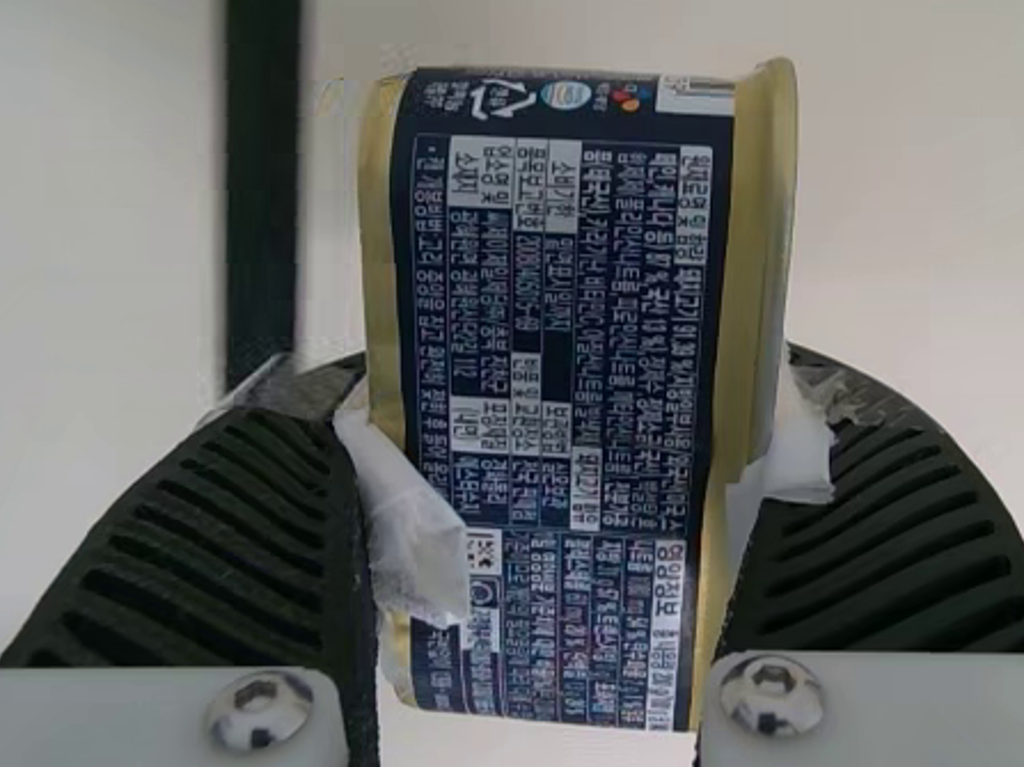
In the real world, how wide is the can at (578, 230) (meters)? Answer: approx. 0.05 meters
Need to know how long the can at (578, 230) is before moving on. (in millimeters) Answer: approx. 78 millimeters
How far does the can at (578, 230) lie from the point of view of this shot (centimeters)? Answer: approx. 9 centimeters
